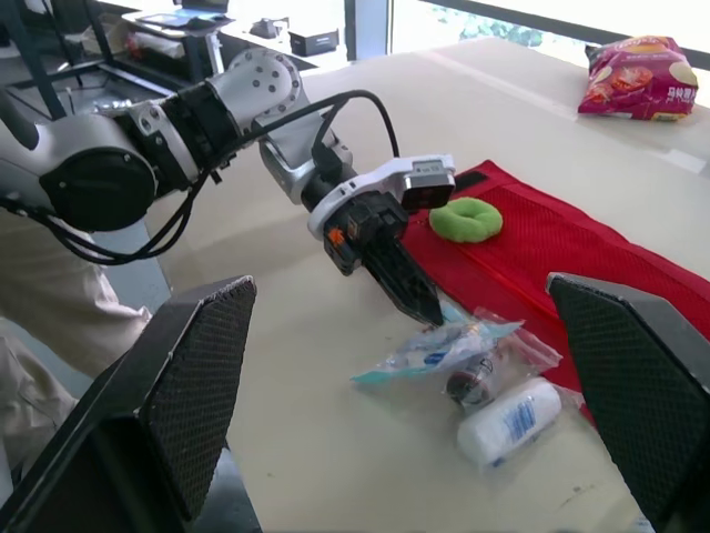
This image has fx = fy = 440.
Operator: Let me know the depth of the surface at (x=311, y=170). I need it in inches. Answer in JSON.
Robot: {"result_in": 13.3}
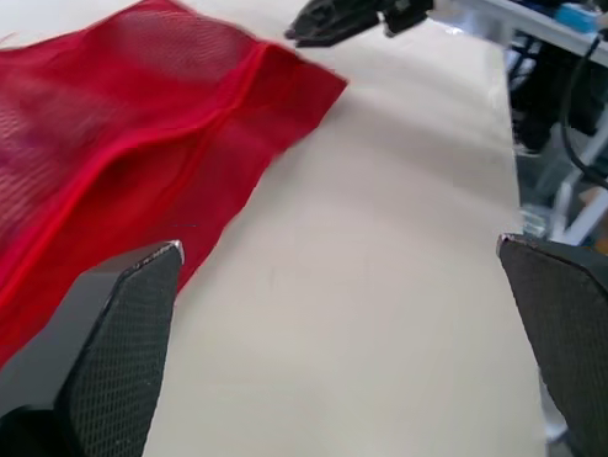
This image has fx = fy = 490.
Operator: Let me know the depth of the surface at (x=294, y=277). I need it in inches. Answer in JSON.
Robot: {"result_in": 8.8}
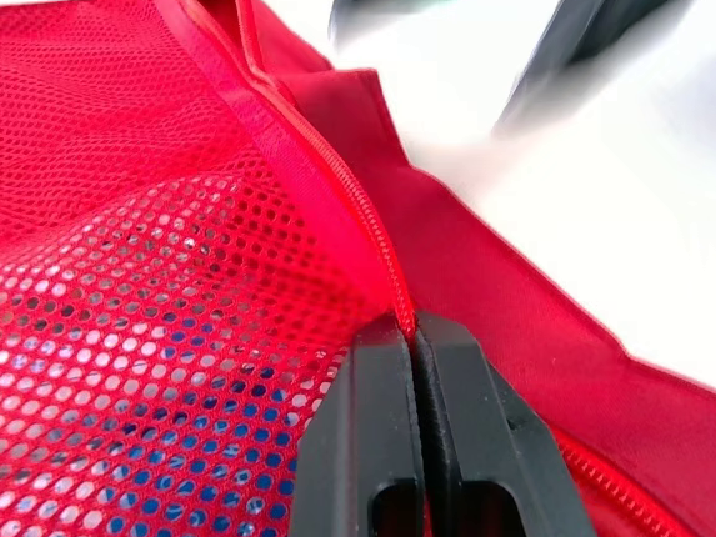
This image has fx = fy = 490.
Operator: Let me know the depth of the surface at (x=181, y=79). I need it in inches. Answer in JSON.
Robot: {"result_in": 6.8}
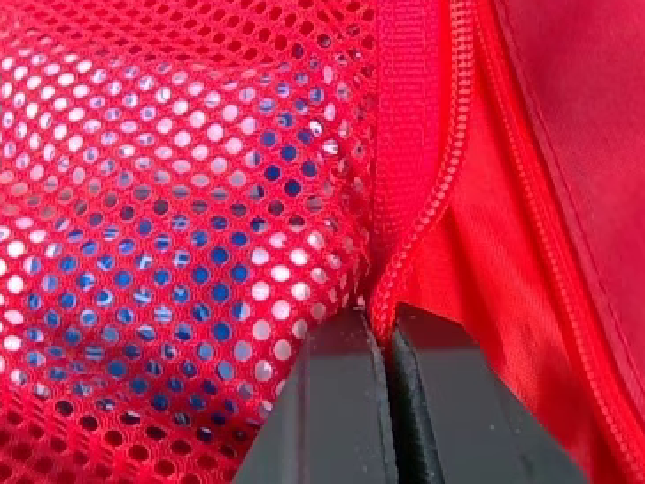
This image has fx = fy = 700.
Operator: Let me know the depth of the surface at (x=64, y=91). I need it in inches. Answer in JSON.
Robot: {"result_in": 4.7}
